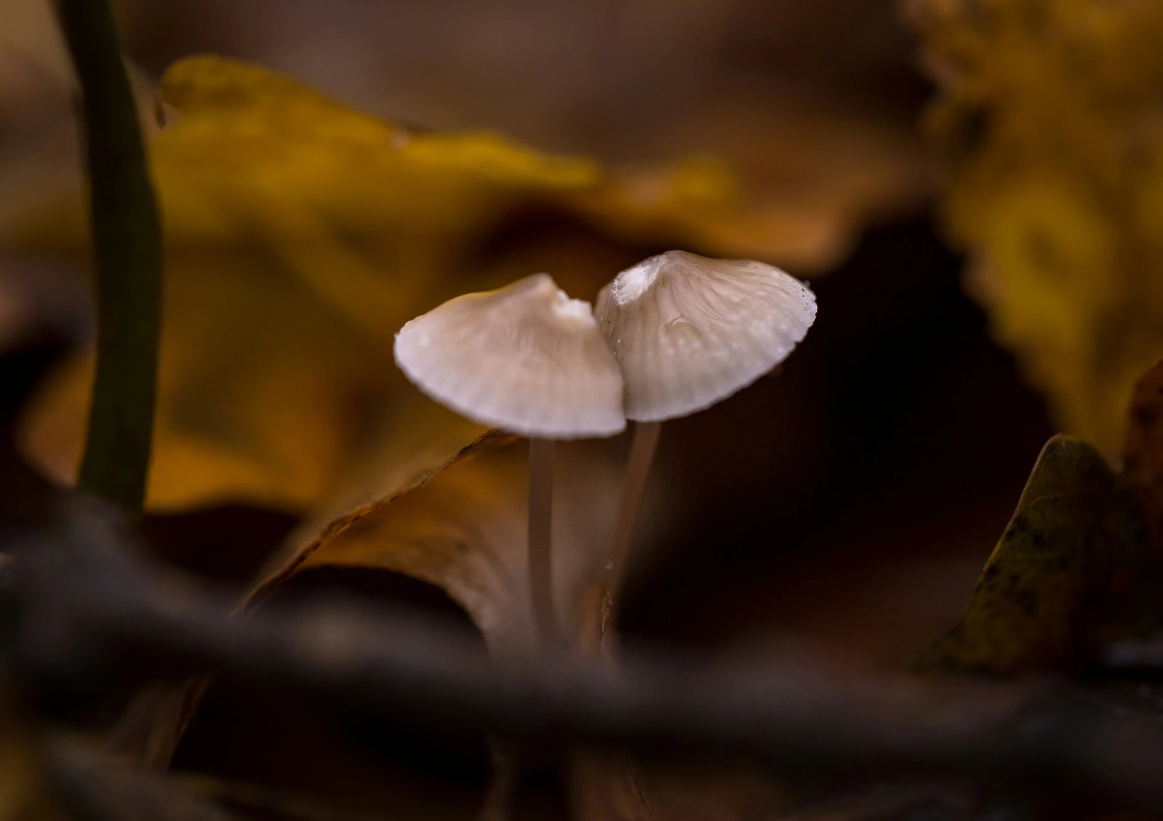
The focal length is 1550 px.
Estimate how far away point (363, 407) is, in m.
0.114
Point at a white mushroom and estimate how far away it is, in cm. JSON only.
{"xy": [520, 385], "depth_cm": 7.8}
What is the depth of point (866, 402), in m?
0.118
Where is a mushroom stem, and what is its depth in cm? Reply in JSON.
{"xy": [541, 538], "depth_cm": 8.7}
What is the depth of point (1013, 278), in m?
0.115
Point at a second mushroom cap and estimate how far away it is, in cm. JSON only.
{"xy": [699, 328], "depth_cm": 8.1}
